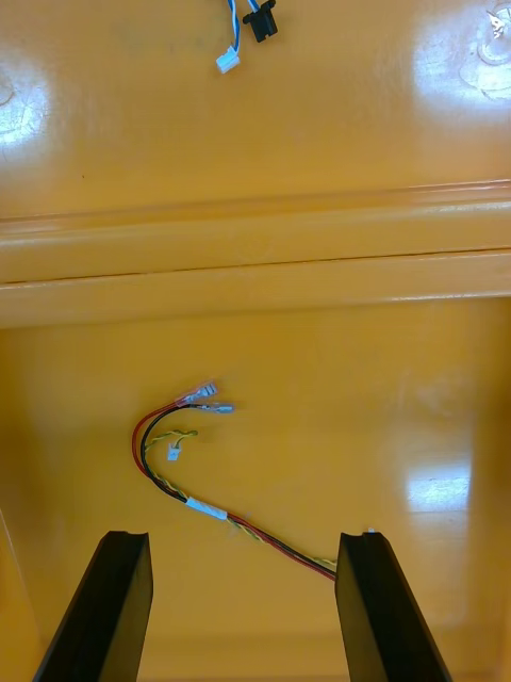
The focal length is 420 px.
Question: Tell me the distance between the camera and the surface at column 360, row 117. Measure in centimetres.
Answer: About 17.5 cm.

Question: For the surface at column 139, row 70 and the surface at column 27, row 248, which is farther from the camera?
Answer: The surface at column 139, row 70.

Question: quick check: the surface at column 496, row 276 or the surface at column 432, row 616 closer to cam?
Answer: The surface at column 496, row 276.

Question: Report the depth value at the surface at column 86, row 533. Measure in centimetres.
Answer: About 24.6 cm.

